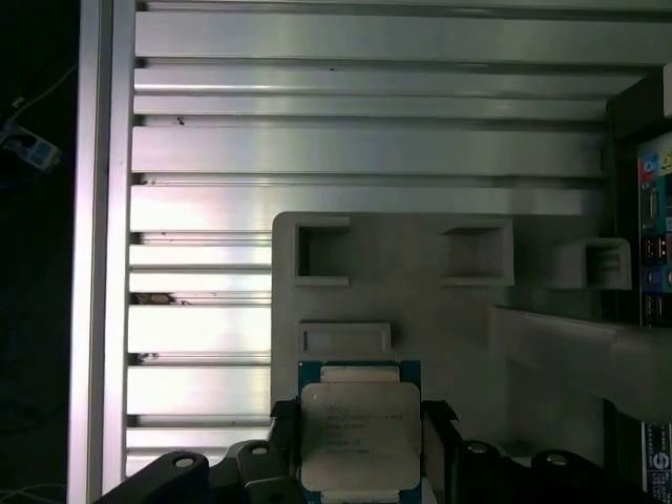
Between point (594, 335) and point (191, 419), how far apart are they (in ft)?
0.779

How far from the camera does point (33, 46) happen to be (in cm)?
110.2

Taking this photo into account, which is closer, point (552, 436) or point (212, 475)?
point (212, 475)

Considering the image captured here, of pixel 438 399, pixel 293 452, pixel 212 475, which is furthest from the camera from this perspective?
pixel 438 399

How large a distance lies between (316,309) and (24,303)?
3.703ft

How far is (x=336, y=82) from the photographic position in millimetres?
282

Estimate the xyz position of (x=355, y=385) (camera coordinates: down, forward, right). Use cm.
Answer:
(4.5, 14.4, 0.7)

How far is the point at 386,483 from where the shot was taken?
0.142m

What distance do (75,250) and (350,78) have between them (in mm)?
217

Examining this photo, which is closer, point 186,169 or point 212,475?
point 212,475

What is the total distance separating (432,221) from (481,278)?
5.4cm

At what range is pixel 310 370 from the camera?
14.6 cm

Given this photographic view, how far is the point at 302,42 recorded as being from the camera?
28.2cm

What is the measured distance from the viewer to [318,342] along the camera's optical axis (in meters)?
0.256

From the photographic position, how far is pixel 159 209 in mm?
276

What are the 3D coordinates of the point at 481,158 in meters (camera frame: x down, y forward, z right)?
(-0.067, 0.281, 0.099)

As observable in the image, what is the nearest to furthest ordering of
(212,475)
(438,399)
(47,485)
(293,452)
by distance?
(212,475)
(293,452)
(438,399)
(47,485)

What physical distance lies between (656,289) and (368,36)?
246 millimetres

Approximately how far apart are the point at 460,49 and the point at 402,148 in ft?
0.266

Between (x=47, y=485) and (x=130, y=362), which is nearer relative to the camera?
(x=130, y=362)

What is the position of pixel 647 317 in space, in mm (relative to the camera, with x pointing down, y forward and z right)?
(38, 257, 195)

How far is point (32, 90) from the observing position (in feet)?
3.580

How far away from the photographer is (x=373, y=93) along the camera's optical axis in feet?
0.928
